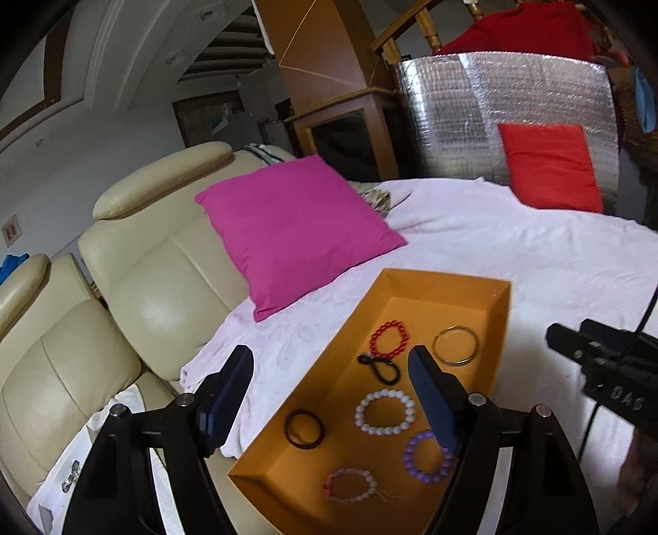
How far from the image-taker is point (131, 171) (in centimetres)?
271.4

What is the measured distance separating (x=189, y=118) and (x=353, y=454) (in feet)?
16.167

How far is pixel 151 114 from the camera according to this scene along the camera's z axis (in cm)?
266.1

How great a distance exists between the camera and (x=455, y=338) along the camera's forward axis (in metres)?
0.302

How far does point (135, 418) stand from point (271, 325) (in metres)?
0.423

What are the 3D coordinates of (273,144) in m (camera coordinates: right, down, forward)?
(-1.041, -2.616, 4.204)

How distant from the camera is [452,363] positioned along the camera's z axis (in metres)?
0.269

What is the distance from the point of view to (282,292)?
19.70 inches

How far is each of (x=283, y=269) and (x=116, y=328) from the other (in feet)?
1.659

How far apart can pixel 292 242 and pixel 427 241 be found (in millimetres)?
324

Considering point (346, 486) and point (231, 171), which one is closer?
point (346, 486)

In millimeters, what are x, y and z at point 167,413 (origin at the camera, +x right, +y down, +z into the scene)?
(-52, 43, 62)

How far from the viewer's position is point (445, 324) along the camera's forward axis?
329mm

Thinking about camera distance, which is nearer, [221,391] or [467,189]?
[221,391]

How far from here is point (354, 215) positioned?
22.59 inches

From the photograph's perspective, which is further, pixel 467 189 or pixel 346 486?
pixel 467 189

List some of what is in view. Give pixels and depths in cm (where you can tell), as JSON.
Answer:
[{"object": "black hair tie", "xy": [377, 368]}, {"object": "magenta cushion", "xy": [296, 230], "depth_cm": 51.9}, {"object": "gold bangle", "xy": [456, 344]}, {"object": "red cushion", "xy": [550, 165]}, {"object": "orange box", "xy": [456, 296], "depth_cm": 33.4}, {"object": "white bead bracelet", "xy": [385, 412]}]

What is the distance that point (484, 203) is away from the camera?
0.582m
